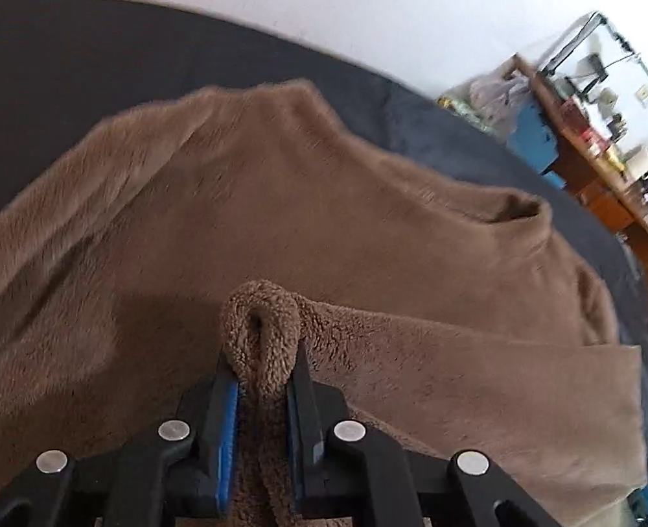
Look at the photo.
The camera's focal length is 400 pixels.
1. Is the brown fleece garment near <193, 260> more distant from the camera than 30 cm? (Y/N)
N
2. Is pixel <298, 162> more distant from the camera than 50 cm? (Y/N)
N
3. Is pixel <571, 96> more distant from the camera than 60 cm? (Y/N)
Y
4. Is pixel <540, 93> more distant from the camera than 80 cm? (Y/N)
Y
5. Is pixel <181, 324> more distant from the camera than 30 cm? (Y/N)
N
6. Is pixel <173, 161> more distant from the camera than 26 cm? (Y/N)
N
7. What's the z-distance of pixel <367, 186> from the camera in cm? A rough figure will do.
25 cm
